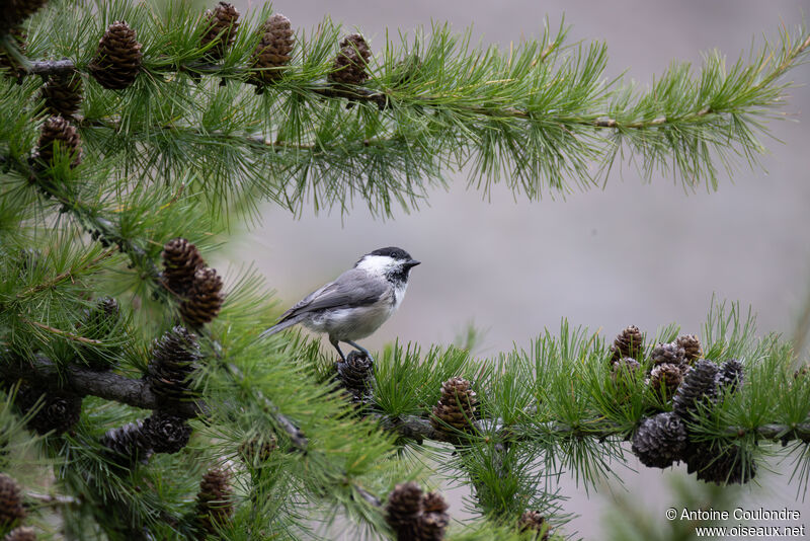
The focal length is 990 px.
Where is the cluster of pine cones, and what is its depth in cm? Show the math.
Pixel: (687, 406)
Edges: (631, 325), (722, 483)
Span in pixels = √((722 − 631)² + (483 − 325)²) = 182 px
True span ≈ 11.1 cm
Distance = focal length × true span ÷ span in pixels = 990 × 11.1 ÷ 182 = 60.4 cm
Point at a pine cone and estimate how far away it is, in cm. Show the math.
Pixel: (173, 366)
Edges: (166, 405), (180, 326)
Span in pixels = √((180 − 166)² + (405 − 326)²) = 80 px
True span ≈ 5.1 cm
Distance = focal length × true span ÷ span in pixels = 990 × 5.1 ÷ 80 = 63.1 cm
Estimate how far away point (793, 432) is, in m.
0.575
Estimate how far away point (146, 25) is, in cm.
66.0
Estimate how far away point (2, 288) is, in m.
0.627
